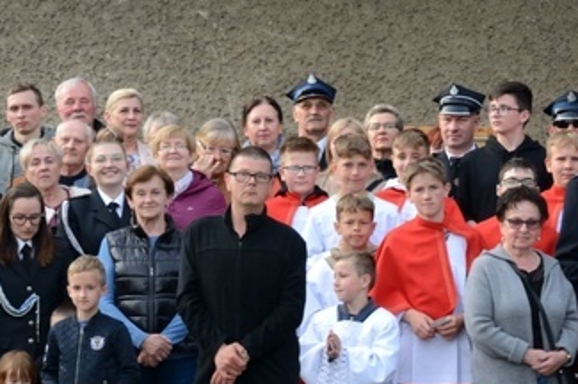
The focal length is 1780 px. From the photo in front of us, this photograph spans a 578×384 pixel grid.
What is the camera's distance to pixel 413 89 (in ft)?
40.8

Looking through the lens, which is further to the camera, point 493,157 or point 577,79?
point 577,79

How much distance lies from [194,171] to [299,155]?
0.58m

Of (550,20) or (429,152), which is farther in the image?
(550,20)

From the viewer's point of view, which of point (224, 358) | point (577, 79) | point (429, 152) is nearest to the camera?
point (224, 358)

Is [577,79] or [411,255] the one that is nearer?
[411,255]

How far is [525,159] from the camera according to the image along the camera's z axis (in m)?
9.12

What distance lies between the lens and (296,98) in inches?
395

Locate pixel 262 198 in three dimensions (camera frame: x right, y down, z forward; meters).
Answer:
(-0.12, 0.03, 7.93)

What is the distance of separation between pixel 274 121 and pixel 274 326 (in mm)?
2197

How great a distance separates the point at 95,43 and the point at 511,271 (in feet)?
18.6

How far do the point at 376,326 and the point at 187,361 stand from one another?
91 centimetres

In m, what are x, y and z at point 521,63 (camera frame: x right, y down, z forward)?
(1.60, -0.89, 12.25)

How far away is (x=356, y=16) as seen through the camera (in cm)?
1252

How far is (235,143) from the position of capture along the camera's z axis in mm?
9478

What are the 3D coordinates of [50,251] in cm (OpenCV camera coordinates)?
(-114, 28, 847)

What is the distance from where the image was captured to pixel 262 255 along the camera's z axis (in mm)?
7824

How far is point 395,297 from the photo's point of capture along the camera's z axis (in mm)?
8412

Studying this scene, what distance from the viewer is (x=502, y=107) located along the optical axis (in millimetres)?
9260

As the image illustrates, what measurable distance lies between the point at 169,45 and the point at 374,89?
1552 millimetres

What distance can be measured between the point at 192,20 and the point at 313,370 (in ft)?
17.1

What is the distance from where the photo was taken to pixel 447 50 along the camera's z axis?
1237 cm

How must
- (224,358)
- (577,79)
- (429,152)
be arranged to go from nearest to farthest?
1. (224,358)
2. (429,152)
3. (577,79)
